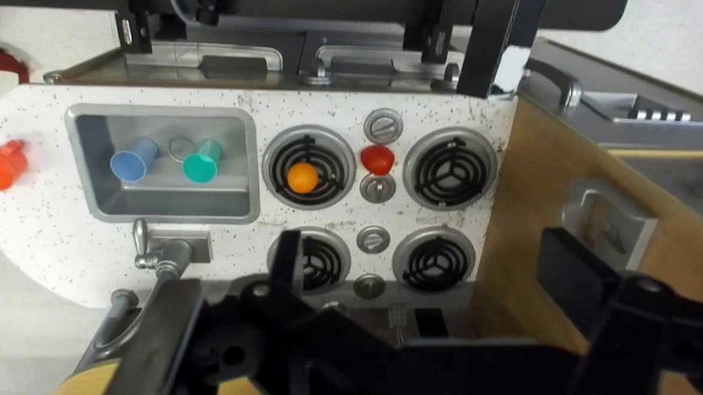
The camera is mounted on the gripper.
From the lens, the point at (548,203) is about 0.531 m away.
The point at (551,13) and the point at (532,65) sit about 0.249 m from each other.
The depth at the point at (232,67) is 0.666 m.
Measured from the camera, the closer of the point at (346,132) and the point at (520,38) is the point at (520,38).
